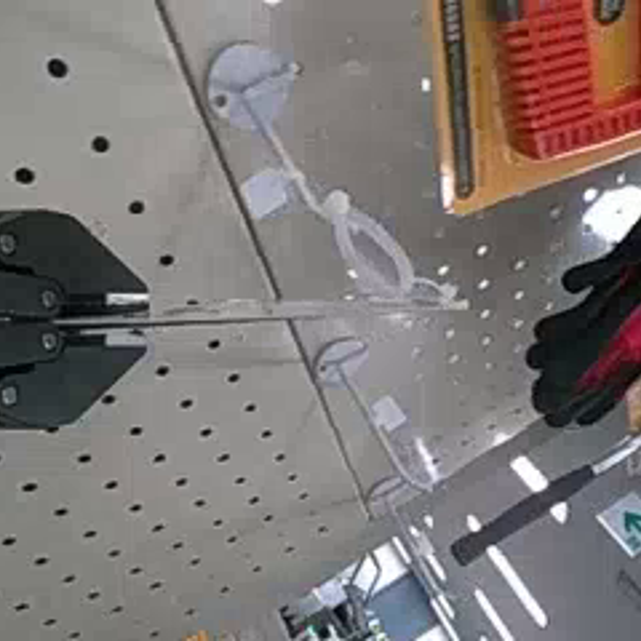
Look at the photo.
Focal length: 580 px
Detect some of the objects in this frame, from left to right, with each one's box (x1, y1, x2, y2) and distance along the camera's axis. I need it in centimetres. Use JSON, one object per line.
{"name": "white suction cup hook", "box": [208, 43, 299, 131], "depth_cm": 22.9}
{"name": "white suction cup hook", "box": [315, 337, 369, 387], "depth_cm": 35.1}

